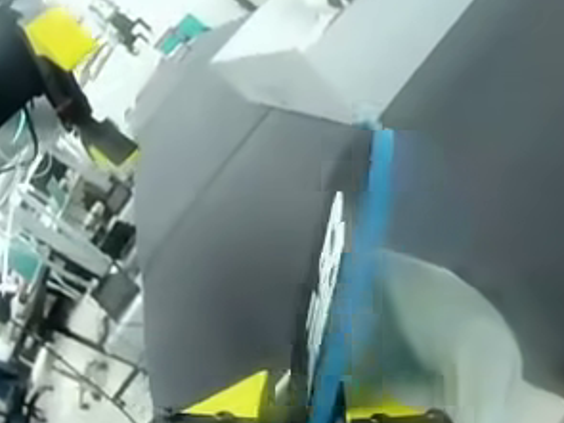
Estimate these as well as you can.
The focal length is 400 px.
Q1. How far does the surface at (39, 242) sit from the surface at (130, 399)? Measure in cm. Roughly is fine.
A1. Looks like 105 centimetres.

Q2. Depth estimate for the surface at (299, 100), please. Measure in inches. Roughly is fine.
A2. Estimated at 18 inches.

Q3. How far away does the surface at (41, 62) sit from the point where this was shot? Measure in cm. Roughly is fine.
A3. Approximately 24 centimetres.

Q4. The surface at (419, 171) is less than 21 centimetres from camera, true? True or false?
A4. false

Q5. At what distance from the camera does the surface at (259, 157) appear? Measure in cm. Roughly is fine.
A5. Its depth is about 52 centimetres.

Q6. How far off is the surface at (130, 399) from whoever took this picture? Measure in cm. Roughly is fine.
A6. The depth is 206 centimetres.

